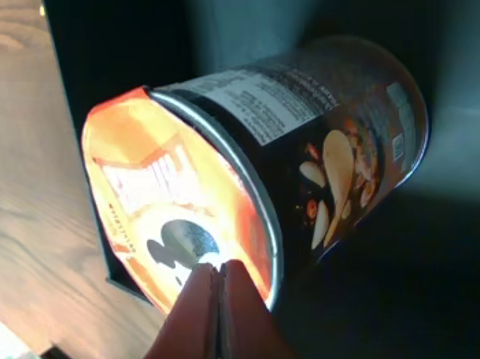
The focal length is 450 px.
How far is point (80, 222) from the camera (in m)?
0.41
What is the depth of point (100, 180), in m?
0.13
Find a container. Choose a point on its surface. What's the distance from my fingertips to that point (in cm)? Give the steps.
Where the fingertips would meet: at (211, 294), depth ~ 9.5 cm
Container: at (248, 158), depth ~ 10.1 cm
Ahead = object depth - fingertip depth = 10.1 - 9.5 = 0.6 cm
Right of the fingertips ~ 0.8 cm
Down from the fingertips ~ -2.9 cm
Straight-line distance = sqrt(ahead**2 + right**2 + down**2) = sqrt(0.6**2 + 0.8**2 + (-2.9)**2) = 3.1 cm
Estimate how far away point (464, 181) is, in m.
0.16
